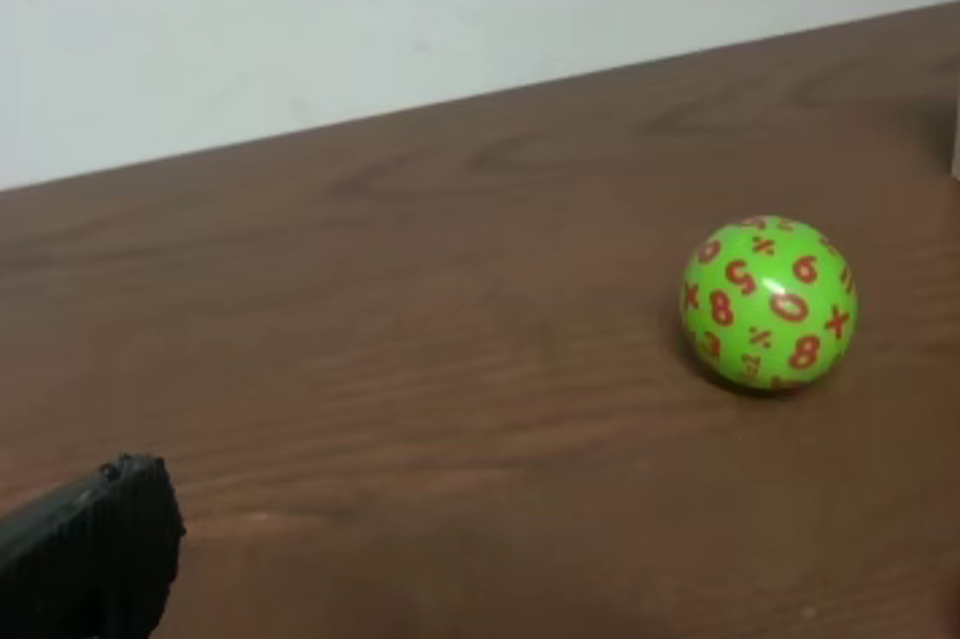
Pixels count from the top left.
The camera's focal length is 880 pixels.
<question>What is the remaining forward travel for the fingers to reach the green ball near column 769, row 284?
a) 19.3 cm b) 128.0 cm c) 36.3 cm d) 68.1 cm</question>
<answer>a)</answer>
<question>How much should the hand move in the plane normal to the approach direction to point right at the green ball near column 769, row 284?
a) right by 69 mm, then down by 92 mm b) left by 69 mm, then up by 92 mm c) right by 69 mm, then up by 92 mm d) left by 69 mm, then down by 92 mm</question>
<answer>a)</answer>
